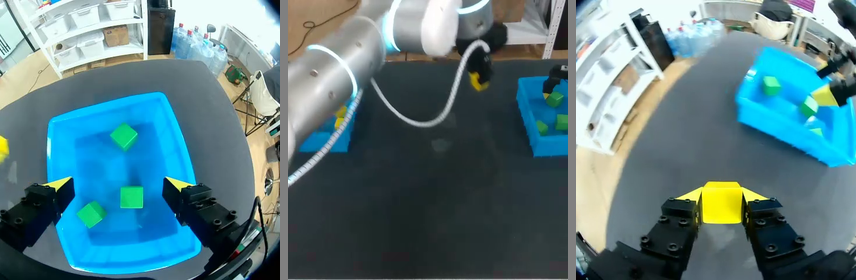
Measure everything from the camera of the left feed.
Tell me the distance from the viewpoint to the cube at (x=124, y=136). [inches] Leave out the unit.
7.0
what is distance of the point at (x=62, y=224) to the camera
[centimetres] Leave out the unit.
10.5
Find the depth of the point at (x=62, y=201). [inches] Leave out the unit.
2.9
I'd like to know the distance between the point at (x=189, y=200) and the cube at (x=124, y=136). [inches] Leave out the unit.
5.1
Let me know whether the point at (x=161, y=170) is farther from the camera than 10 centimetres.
Yes.
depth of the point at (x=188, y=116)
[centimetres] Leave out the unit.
23.1
